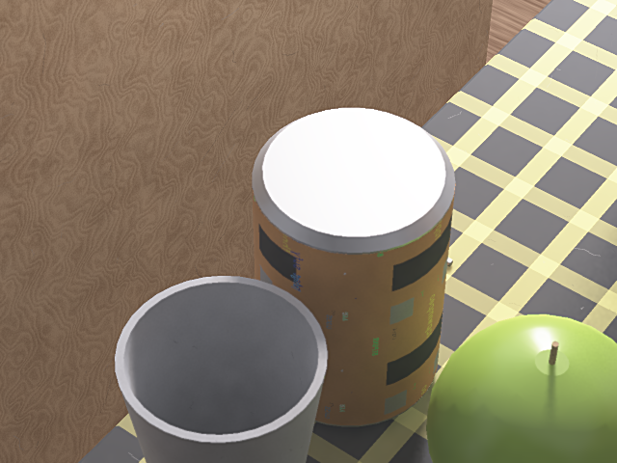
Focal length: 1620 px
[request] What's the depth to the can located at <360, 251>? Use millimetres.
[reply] 563
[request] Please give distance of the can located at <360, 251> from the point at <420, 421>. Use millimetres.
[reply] 110
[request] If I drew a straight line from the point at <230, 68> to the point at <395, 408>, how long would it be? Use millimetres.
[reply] 358
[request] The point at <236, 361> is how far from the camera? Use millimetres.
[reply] 601
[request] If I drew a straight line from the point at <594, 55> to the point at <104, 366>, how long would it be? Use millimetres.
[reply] 364
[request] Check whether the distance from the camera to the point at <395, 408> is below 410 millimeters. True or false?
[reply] false
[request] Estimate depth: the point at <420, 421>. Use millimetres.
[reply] 644
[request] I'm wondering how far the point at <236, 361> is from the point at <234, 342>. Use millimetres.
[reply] 9
